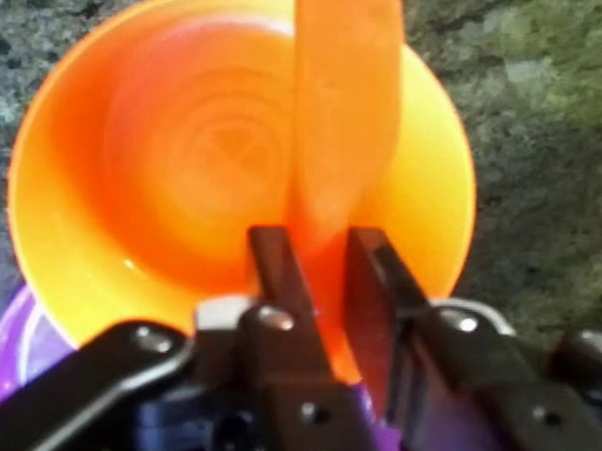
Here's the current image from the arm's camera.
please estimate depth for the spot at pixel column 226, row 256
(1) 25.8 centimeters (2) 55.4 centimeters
1
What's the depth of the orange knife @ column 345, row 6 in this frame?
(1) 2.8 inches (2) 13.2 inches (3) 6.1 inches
3
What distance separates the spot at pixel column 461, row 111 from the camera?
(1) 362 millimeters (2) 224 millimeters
1
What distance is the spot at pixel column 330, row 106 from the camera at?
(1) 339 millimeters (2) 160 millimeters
2
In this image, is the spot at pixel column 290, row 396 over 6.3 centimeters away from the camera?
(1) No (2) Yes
2
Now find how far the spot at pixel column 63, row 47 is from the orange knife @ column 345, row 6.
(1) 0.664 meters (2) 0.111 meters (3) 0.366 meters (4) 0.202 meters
4
